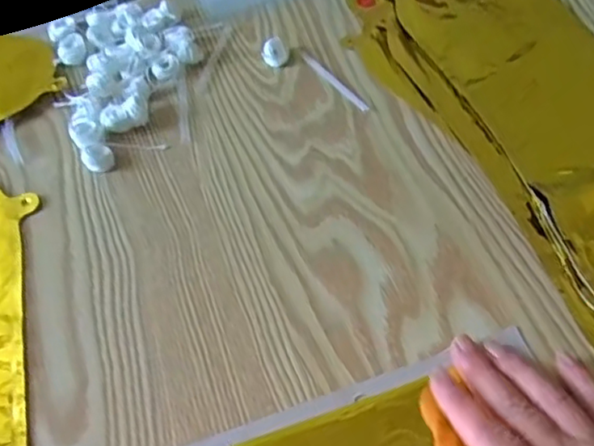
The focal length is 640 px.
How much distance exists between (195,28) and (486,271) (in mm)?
305

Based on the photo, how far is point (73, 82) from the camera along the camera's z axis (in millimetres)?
479

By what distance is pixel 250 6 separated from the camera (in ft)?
1.781

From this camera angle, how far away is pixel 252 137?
447 mm

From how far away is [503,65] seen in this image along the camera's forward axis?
480 mm

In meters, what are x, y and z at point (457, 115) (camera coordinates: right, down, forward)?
(0.115, -0.078, 0.458)

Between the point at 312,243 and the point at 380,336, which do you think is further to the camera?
the point at 312,243

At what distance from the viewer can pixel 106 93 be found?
46.2 centimetres

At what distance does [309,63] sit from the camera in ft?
1.627

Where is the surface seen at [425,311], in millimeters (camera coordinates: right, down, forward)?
(73, 50, 362)

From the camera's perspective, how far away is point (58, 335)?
1.170 ft

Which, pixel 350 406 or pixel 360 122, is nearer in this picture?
pixel 350 406

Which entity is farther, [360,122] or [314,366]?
[360,122]

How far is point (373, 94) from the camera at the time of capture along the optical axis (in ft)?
1.558

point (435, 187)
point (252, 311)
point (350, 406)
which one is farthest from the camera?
point (435, 187)

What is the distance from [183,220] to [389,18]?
10.04 inches

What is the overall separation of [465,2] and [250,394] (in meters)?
0.378

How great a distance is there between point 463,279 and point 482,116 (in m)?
0.140

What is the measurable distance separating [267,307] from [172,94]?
0.199 meters

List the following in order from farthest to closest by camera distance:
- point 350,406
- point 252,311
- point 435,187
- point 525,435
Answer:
point 435,187 → point 252,311 → point 350,406 → point 525,435

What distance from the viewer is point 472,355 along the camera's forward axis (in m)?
0.332

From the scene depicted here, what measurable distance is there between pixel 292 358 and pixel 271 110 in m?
0.197

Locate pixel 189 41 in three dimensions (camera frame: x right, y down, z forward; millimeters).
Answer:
(-84, -142, 498)
